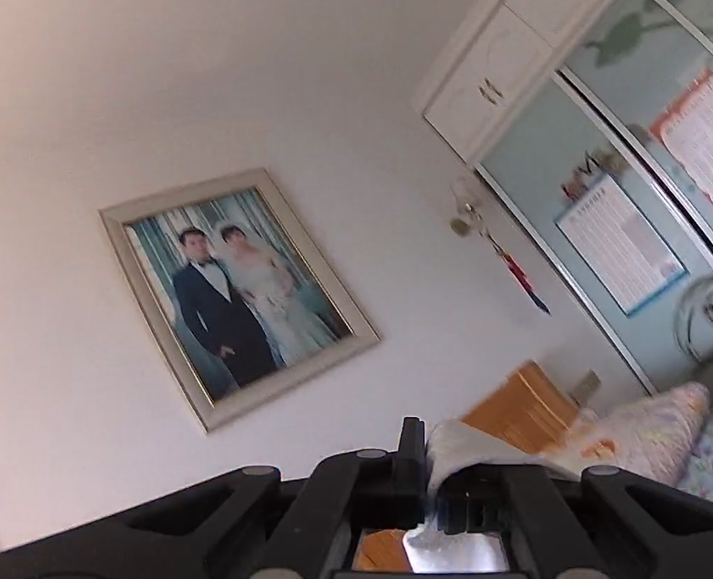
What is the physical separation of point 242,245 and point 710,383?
7.223 ft

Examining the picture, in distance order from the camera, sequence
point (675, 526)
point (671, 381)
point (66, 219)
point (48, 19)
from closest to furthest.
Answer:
1. point (675, 526)
2. point (48, 19)
3. point (66, 219)
4. point (671, 381)

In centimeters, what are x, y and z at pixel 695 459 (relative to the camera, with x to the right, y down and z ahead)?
(92.9, 47.6, 117.2)

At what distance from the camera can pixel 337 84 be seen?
2.461 m

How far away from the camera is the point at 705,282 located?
1.983m

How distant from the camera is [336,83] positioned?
245.3cm

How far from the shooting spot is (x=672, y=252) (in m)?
2.082

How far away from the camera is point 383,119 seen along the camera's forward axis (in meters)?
2.731

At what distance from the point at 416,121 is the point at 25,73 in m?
2.067

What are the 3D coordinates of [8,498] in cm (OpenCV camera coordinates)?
(-99.4, 55.3, 113.2)

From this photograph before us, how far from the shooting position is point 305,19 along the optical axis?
1954mm

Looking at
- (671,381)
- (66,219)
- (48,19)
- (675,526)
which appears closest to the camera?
(675,526)

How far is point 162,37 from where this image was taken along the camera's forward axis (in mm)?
1632

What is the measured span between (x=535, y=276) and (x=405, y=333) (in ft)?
2.846

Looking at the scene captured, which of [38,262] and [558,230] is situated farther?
[558,230]

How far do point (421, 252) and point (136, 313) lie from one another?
48.47 inches

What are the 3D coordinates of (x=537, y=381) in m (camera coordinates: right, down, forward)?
(0.680, 0.349, 1.871)

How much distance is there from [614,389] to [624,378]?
0.382ft

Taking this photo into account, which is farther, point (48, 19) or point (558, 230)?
point (558, 230)

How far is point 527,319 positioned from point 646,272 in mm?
638

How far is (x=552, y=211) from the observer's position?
2506 mm

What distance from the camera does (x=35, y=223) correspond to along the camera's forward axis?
63.85 inches
